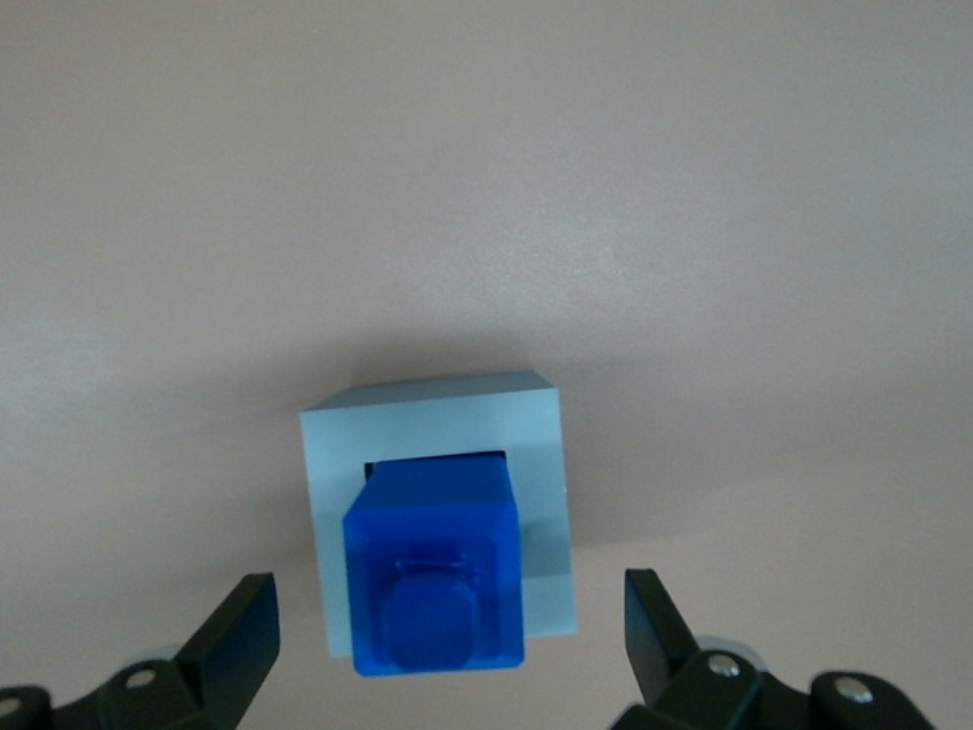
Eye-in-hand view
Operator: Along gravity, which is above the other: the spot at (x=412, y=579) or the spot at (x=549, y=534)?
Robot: spot at (x=412, y=579)
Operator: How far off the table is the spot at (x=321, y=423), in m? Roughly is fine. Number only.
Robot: 0.07
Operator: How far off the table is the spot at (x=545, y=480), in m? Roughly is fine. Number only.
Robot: 0.07
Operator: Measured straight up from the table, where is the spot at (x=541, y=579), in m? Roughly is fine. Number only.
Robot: 0.07
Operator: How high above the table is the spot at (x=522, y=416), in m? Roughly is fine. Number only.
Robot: 0.07
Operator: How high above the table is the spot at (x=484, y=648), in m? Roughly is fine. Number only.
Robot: 0.14
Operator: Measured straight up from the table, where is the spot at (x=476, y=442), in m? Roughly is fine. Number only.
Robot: 0.07
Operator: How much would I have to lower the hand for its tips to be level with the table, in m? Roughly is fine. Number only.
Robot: 0.13
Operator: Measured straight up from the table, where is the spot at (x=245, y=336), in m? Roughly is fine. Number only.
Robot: 0.00
